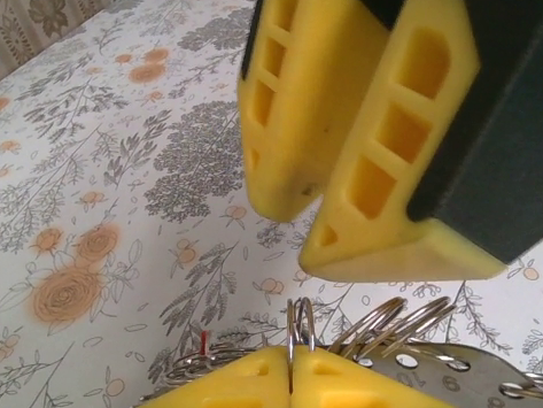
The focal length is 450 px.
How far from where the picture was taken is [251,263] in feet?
0.928

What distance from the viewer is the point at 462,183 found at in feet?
0.218

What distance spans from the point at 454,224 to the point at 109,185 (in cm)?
32.4

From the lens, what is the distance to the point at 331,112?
0.371 ft

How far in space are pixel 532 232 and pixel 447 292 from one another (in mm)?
179

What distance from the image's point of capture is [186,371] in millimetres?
236

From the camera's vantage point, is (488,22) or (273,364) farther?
(273,364)

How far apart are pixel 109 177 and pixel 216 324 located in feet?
0.561

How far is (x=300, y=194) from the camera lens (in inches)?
4.82

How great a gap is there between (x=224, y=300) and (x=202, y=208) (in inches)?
3.23

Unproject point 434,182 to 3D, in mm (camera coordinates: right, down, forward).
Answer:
(25, -3, 69)

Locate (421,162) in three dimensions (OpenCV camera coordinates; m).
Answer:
(0.024, -0.007, 0.071)

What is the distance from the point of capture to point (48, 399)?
0.233 meters

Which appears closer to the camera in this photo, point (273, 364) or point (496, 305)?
point (273, 364)

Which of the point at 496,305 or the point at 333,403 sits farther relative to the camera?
the point at 496,305

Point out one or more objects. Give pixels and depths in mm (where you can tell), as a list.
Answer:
- keyring (369, 326)
- worktop (83, 192): 352 mm

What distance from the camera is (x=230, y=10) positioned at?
1.929 feet

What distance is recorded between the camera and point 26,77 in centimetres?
51.2
